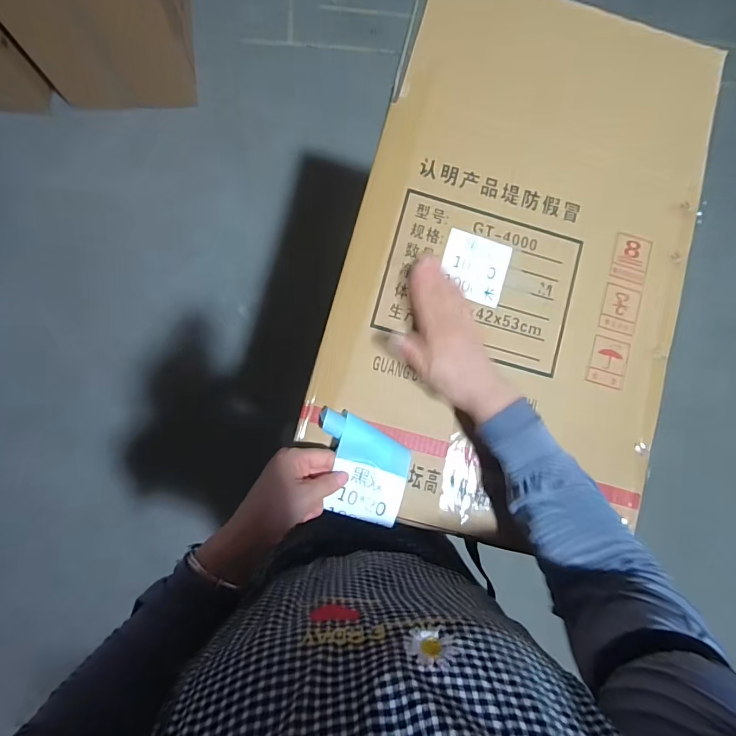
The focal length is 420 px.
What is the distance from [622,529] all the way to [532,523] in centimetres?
8.1

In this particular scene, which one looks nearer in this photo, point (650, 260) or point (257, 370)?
point (650, 260)

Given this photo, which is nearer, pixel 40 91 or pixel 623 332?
pixel 623 332

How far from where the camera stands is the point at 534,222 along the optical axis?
1.756 feet

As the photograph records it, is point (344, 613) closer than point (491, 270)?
Yes

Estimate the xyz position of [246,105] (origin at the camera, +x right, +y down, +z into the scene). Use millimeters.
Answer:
(-438, -944, 1527)

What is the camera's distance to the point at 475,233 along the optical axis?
527mm

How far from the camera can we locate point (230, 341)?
148.7 centimetres

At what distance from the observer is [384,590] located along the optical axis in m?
0.364

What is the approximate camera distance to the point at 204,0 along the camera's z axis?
1484 millimetres

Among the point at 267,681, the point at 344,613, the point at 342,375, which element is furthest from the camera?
the point at 342,375

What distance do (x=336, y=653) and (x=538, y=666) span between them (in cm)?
12.7

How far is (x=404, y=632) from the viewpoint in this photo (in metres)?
0.282

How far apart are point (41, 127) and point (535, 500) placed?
6.686ft

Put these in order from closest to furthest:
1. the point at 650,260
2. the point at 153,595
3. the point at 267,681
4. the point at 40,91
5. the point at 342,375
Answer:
the point at 267,681, the point at 153,595, the point at 342,375, the point at 650,260, the point at 40,91

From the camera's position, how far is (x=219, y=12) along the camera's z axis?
58.70 inches

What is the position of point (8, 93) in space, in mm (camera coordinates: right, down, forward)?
(-1238, -946, 1465)

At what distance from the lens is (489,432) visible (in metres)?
0.445

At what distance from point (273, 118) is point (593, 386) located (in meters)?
1.526

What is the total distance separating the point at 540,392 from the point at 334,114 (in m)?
1.489

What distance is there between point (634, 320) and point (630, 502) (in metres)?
0.224

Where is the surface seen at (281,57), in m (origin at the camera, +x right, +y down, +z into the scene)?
(-0.314, -1.128, 1.542)

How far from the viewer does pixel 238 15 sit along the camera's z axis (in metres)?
1.516
